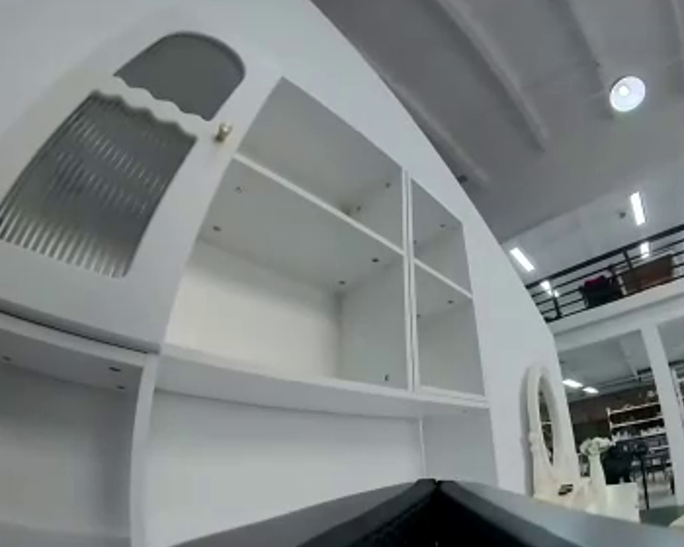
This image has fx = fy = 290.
Please compare pixel (x=507, y=153) and pixel (x=210, y=335) and say which is nearer to the camera. Format: JSON -> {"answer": "pixel (x=210, y=335)"}
Please compute the straight-line distance between pixel (x=393, y=79) and pixel (x=255, y=227). Report lengths in centimeters. No need to be exact. Format: JSON -> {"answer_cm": 458}
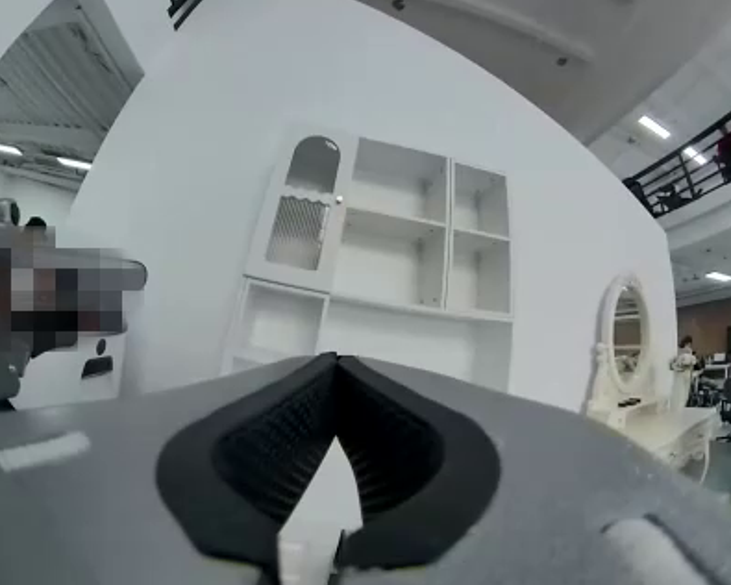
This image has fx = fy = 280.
Please compare pixel (x=152, y=308) and pixel (x=271, y=52) and say which is nearer to the camera. Format: JSON -> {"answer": "pixel (x=152, y=308)"}
Please compute the straight-line distance between pixel (x=339, y=224) and pixel (x=458, y=41). Report lengths in centimeters. No need to be exact. Format: JSON -> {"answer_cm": 435}
